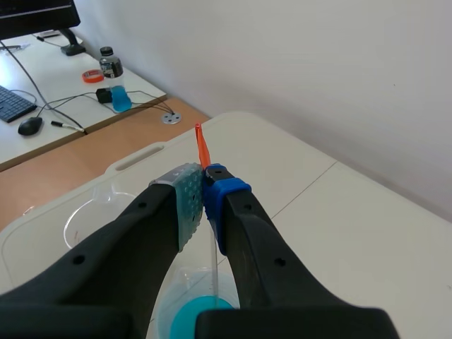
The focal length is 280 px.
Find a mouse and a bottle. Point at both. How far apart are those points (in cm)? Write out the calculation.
Mouse: pixel (30, 126), depth ≈ 92.7 cm
Bottle: pixel (111, 68), depth ≈ 91.6 cm
Gap in the image plane ≈ 34.1 cm
Depth gap = 92.7 − 91.6 = 1.1 cm
Distance = √(gap in the image plane² + depth gap²) = √(34.1² + 1.1²) = 34.1 cm
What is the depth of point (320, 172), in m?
0.520
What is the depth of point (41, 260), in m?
0.384
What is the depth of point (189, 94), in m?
1.047
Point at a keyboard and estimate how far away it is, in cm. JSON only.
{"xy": [15, 106], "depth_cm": 103.1}
